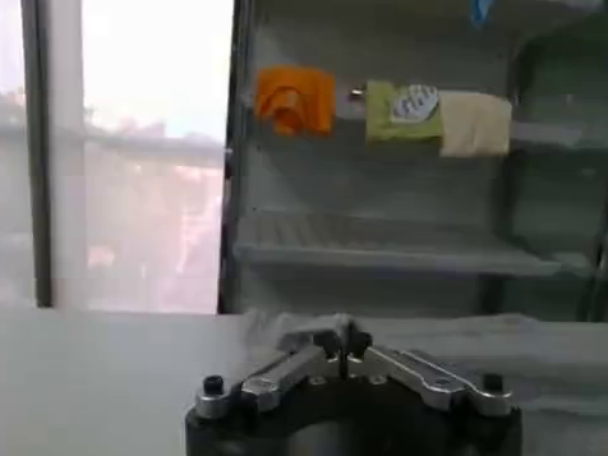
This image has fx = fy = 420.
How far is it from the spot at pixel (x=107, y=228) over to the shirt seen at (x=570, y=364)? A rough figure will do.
1.5 m
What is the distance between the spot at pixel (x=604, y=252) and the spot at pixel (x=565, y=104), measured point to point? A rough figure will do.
0.5 m
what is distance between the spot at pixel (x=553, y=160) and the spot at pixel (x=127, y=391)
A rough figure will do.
1.5 m
